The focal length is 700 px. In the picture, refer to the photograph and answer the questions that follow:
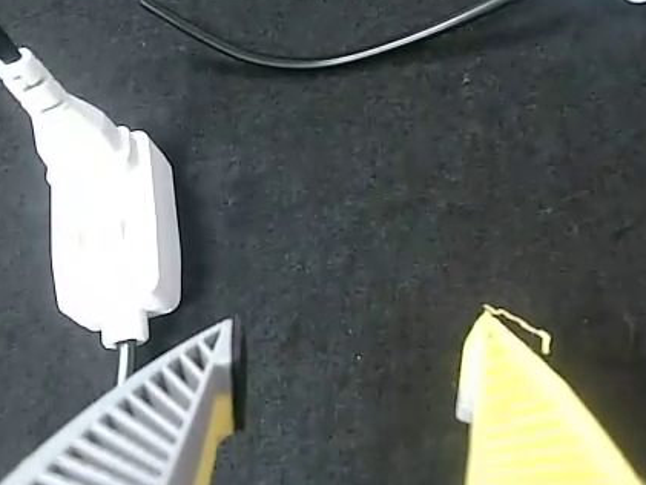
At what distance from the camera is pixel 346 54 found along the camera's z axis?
0.199 meters

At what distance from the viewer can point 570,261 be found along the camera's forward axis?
0.168 metres

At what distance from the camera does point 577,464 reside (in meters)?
0.102

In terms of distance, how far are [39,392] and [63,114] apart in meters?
0.074

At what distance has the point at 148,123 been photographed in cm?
20.5

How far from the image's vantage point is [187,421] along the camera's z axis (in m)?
0.099

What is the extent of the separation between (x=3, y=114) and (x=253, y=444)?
135mm

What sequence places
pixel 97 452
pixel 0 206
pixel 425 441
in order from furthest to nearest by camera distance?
pixel 0 206
pixel 425 441
pixel 97 452

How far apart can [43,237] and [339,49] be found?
0.102m

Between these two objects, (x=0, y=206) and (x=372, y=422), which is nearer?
(x=372, y=422)

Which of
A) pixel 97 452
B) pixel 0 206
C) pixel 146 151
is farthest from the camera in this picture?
pixel 0 206

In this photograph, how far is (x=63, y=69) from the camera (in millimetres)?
219

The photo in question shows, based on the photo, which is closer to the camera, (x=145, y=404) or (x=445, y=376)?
(x=145, y=404)

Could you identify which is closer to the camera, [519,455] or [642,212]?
[519,455]

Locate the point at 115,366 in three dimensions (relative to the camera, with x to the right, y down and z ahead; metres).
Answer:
(-0.054, 0.032, 0.180)

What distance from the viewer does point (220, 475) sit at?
16.5cm

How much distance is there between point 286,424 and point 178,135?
8.9cm

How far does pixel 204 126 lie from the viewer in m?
0.201

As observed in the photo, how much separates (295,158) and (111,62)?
7.4 centimetres

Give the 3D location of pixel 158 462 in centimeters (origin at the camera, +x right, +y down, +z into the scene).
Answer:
(-2.1, 2.9, 9.1)

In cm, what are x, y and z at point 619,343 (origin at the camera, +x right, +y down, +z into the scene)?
(6.5, 2.2, 16.0)

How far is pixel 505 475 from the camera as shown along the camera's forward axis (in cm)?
10.3

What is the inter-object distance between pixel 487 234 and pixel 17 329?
12.8cm
